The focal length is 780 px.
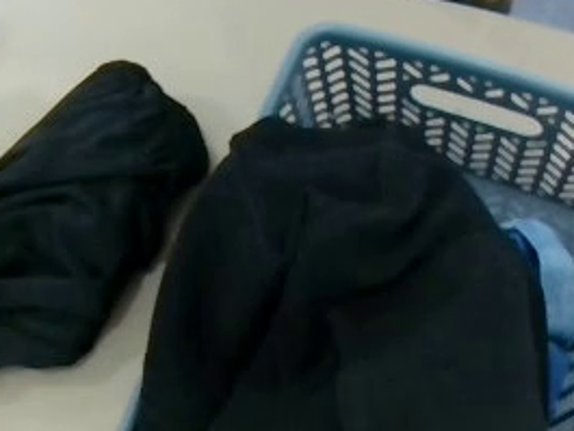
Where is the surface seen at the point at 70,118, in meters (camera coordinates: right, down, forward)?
(-0.150, -0.070, 0.535)

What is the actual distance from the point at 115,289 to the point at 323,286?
22.9 centimetres

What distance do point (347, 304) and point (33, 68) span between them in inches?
16.31

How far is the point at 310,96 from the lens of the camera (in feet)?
1.64

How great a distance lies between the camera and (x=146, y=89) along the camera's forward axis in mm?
555

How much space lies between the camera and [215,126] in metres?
0.59

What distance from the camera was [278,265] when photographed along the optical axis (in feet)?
1.13

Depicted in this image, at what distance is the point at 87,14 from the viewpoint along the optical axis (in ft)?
2.15

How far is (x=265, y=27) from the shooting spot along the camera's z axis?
62.4cm

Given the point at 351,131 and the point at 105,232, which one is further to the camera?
the point at 105,232

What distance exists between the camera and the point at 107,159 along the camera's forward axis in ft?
1.68

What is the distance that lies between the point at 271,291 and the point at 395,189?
7.2 centimetres

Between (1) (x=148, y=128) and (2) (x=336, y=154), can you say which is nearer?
(2) (x=336, y=154)

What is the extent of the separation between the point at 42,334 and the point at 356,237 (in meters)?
0.27

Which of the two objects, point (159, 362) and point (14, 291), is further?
point (14, 291)

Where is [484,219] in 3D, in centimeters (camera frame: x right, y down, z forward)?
(9.0, 0.1, 35.3)

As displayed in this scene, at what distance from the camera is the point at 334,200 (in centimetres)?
34.4
